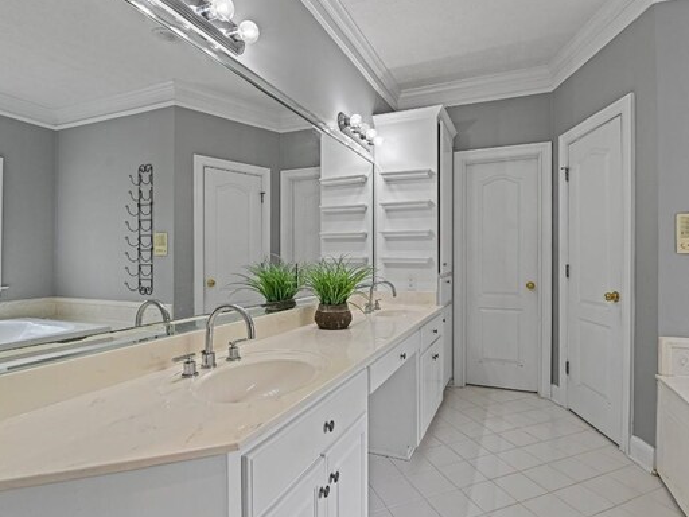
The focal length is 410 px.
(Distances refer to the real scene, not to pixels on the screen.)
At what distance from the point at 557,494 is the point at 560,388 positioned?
1.32 metres

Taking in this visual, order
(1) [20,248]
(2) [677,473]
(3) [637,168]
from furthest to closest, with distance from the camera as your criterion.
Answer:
(3) [637,168]
(2) [677,473]
(1) [20,248]

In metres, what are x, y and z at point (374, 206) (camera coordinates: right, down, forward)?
(0.23, -0.39, 3.10)

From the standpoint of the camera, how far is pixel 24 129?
1060 millimetres

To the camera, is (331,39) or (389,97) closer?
(331,39)

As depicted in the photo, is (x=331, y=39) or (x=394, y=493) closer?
(x=394, y=493)

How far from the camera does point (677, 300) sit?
2.04m

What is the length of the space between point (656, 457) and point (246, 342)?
218 cm

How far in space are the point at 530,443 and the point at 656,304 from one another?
3.58 ft

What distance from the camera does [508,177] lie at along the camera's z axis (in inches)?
134

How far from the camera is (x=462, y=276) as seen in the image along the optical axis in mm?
3547

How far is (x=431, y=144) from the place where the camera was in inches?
118

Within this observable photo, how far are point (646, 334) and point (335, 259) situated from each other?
1.79 metres

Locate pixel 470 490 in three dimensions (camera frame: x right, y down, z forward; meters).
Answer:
(0.62, 1.14, 2.01)

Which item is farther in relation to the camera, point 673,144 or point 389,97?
point 389,97

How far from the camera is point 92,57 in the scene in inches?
46.7

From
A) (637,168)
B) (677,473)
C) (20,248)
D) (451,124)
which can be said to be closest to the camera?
(20,248)

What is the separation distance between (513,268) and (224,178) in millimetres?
2592

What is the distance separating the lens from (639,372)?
2.24 meters

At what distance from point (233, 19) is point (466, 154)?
2.37 meters

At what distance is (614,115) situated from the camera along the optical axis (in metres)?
2.40

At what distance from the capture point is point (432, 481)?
210 centimetres

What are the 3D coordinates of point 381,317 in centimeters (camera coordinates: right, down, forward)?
(23, 36, 251)
